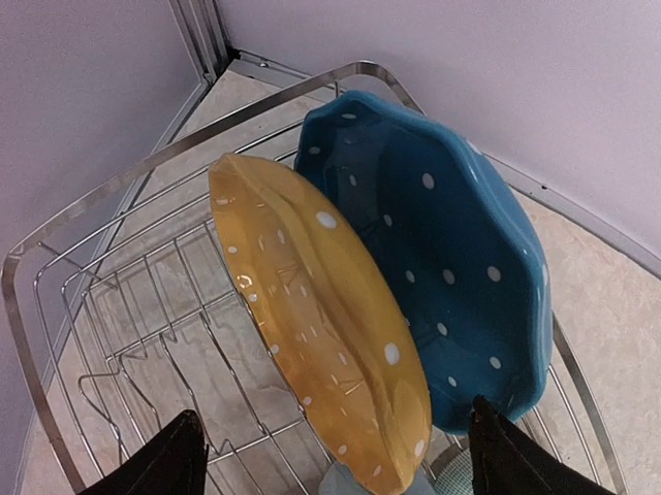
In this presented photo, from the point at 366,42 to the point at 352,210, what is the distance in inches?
6.95

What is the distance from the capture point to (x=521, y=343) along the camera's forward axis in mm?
122

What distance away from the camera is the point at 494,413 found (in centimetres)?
8.2

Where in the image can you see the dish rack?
[61, 248]

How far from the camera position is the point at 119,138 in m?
0.31

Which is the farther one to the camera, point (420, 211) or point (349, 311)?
point (420, 211)

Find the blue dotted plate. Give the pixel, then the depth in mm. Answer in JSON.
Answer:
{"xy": [444, 268], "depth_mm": 155}

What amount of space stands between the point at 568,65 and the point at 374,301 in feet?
0.78

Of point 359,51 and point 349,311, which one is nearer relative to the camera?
point 349,311

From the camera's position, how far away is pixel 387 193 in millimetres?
172

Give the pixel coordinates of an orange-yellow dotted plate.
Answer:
(311, 320)

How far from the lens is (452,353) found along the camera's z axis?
176 mm

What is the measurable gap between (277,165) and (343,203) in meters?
0.09

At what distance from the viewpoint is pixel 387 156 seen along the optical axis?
15.4cm

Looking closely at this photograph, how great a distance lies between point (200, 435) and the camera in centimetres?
9.3

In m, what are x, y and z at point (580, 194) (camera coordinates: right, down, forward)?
(0.266, -0.058, 0.324)

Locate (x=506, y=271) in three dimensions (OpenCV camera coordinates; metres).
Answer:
(0.061, 0.008, 0.117)

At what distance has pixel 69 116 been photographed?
9.18 inches

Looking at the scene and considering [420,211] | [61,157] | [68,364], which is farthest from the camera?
[68,364]

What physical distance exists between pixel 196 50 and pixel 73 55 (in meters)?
0.16
